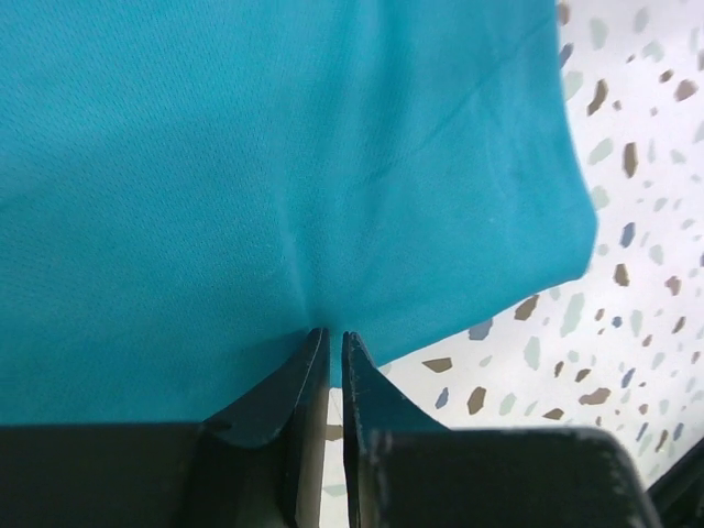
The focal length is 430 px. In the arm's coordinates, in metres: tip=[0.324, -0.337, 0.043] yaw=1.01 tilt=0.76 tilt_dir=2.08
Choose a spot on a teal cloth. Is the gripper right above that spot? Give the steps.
Teal cloth: at (233, 176)
Going straight down, the gripper lands at: (322, 327)
Offset right in the image ≈ -0.031 m
Offset up in the image ≈ 0.054 m
Image right, in the arm's axes = (cos(yaw), sin(yaw)) = (cos(1.01), sin(1.01)) = (0.532, 0.847)
Image up, in the arm's axes = (-sin(yaw), cos(yaw)) = (-0.847, 0.532)
Move = offset right · image right + offset up · image up = -0.031 · (0.532, 0.847) + 0.054 · (-0.847, 0.532) = (-0.062, 0.002) m
Goal = tip + move = (0.324, -0.337) + (-0.062, 0.002) = (0.262, -0.335) m
Distance to move = √((-0.062)² + 0.002²) = 0.062 m
Lined up (within 0.02 m)? 0.062 ≥ 0.02, so no
